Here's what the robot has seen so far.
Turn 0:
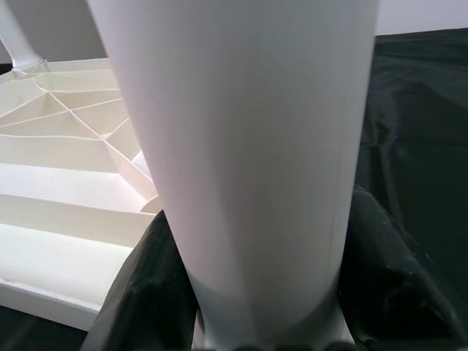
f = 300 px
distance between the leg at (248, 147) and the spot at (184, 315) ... 1.5 inches
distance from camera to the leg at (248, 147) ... 2.1 inches
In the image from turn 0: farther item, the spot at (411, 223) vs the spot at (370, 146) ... The spot at (370, 146)
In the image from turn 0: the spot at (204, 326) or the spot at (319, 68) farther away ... The spot at (204, 326)
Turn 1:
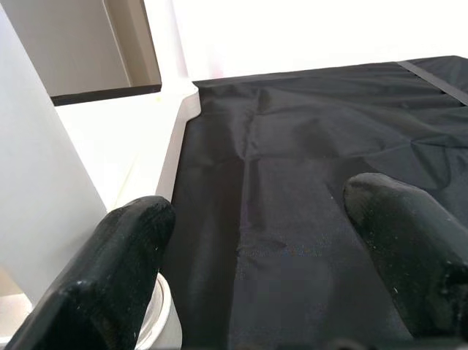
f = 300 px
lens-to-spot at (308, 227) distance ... 8.9 inches
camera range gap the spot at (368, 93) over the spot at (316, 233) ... 9.6 inches
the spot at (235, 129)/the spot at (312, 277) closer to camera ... The spot at (312, 277)
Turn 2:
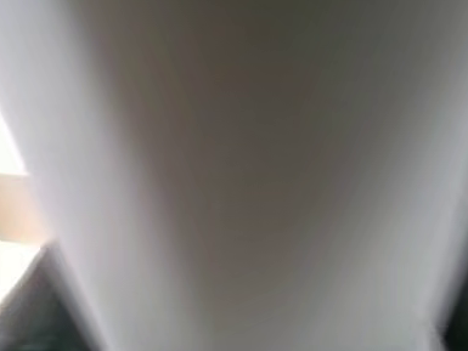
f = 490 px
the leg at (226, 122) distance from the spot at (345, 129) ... 0.5 inches
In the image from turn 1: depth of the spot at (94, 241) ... 2.8 inches
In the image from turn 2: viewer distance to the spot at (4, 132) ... 2.4 inches
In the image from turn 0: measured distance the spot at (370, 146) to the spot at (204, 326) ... 10.3 inches
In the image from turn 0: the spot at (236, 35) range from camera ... 1.8 inches
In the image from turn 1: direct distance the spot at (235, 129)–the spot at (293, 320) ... 10.0 inches
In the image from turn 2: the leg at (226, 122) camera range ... 1.8 inches
